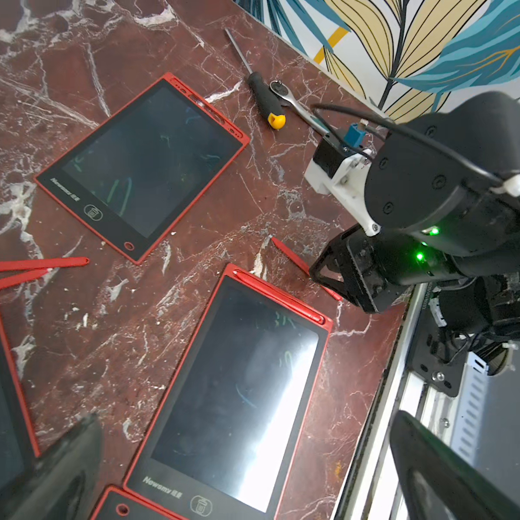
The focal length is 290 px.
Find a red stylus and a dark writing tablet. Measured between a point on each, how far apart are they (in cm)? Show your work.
Red stylus: pixel (80, 261), depth: about 30.4 cm
Dark writing tablet: pixel (210, 466), depth: about 27.7 cm
Difference in the image plane: about 23.0 cm
Depth difference = 30.4 - 27.7 = 2.7 cm
Total distance = sqrt(difference in the image plane^2 + depth difference^2) = sqrt(23.0^2 + 2.7^2) = 23.2 cm
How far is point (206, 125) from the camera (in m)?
0.393
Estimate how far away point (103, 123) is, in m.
0.357
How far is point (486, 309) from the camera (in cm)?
32.3
